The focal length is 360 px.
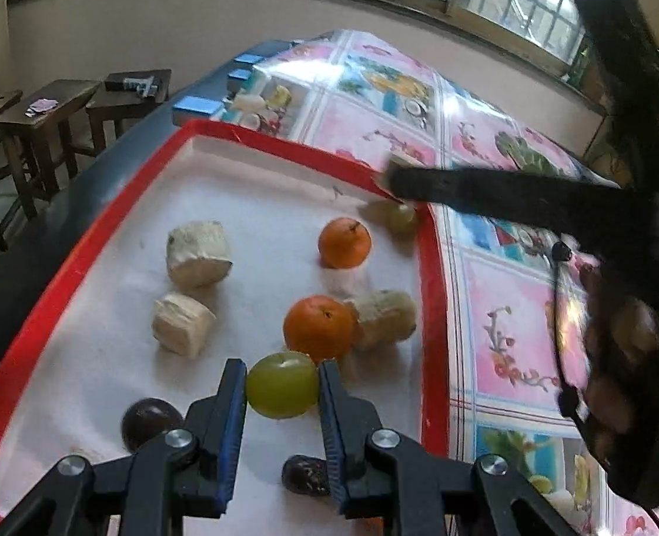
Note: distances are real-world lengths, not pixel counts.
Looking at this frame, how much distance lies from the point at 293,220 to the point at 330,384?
16.8cm

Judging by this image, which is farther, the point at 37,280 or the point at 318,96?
the point at 318,96

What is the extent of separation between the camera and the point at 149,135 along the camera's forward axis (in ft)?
0.970

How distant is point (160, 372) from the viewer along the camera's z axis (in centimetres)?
16.0

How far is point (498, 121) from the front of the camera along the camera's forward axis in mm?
480

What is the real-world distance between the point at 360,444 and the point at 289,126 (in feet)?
0.962

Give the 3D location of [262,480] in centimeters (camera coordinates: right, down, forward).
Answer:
(-2.8, 9.6, 14.2)

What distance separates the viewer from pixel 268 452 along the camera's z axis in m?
0.151

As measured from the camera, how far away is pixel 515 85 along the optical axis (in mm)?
1147

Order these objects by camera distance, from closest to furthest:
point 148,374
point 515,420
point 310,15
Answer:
point 148,374 < point 515,420 < point 310,15

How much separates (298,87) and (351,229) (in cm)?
20.2

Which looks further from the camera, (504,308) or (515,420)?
(504,308)

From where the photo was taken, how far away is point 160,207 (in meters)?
0.227

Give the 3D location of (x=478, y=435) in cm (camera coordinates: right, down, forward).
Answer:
(9.2, 9.8, 18.8)

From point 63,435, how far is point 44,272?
11.1 cm

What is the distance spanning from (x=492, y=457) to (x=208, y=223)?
17.0 centimetres

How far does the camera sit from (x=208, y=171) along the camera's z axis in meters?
0.265

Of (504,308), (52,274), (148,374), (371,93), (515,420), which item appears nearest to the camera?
(148,374)

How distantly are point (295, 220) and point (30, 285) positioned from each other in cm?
18.8

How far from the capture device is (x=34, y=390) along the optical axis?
4.96 inches

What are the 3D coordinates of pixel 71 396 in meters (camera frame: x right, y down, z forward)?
(-0.123, 0.063, 0.135)

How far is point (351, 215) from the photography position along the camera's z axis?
278mm

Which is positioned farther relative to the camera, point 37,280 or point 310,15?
point 310,15
